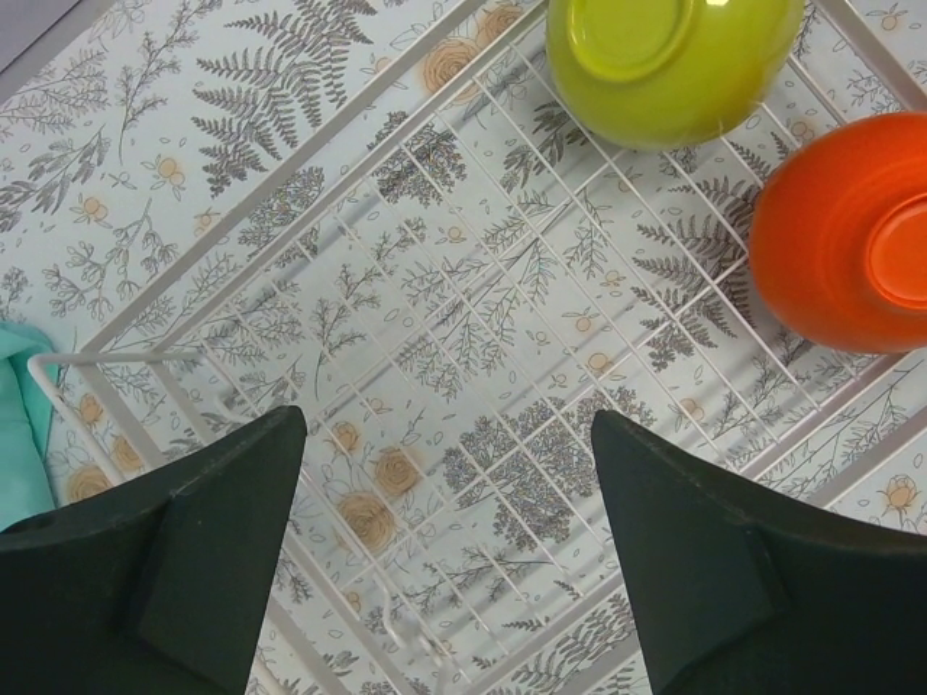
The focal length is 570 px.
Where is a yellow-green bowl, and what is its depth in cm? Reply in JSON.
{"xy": [652, 73], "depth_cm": 23.3}
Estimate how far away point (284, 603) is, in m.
0.36
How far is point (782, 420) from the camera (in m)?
0.34
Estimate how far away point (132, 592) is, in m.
0.07
